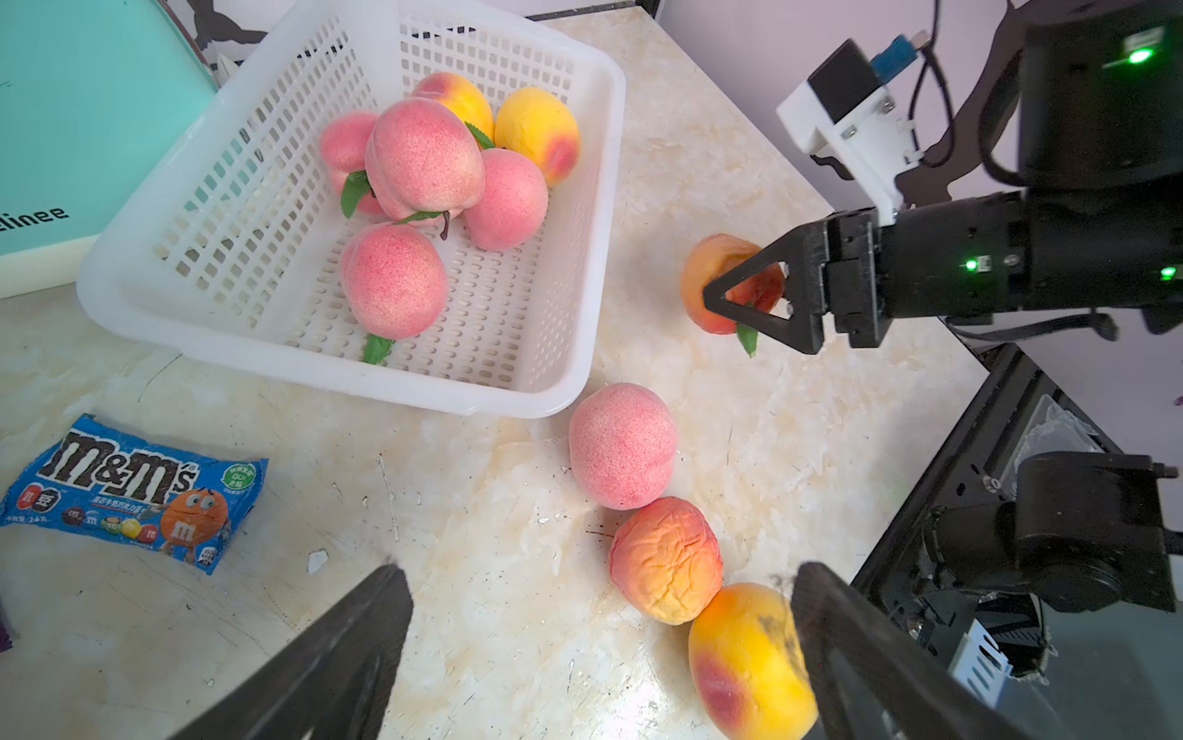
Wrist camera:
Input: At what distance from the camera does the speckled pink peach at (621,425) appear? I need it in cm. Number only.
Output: 27.0
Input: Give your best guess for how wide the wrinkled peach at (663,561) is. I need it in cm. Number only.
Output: 6.8
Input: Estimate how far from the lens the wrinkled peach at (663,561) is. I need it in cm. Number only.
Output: 25.7
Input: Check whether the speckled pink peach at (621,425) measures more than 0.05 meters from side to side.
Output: Yes.
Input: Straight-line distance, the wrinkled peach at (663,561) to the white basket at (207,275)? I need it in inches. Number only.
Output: 12.7
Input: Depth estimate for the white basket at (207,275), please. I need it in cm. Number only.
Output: 25.0
